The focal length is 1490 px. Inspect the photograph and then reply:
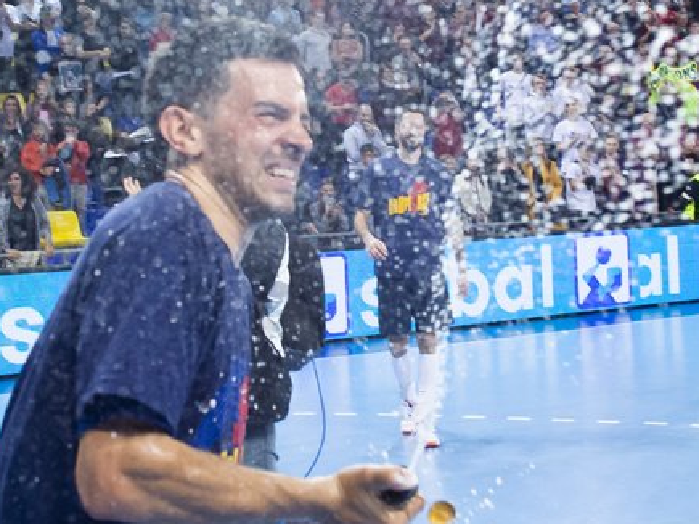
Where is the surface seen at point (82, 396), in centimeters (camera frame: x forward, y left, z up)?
(193, 34, -17)

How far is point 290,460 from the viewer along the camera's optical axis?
27.4 ft

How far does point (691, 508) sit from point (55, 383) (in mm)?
5245

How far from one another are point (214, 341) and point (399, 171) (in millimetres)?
6773

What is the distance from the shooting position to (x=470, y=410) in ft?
33.5

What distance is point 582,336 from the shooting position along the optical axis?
1443cm

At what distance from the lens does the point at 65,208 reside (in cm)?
1537

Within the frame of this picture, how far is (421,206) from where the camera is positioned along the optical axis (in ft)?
29.1

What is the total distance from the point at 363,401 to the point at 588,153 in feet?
24.3

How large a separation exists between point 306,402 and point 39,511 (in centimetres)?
853

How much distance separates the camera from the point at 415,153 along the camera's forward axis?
28.5 feet

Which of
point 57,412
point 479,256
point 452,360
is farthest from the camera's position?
point 479,256

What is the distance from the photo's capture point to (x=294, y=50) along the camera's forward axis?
2.37 metres

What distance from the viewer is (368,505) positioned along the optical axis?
6.34 ft

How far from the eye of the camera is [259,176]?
2.23 m

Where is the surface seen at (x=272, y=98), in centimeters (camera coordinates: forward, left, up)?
(226, 12, 25)

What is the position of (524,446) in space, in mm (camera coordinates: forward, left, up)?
(8745, -1035, -1083)

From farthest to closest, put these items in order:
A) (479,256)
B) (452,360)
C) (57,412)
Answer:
(479,256)
(452,360)
(57,412)

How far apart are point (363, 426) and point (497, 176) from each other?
26.6 feet

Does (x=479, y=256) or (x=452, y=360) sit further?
(x=479, y=256)

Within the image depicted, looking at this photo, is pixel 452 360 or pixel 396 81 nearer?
pixel 452 360

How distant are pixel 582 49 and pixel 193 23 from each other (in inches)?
748
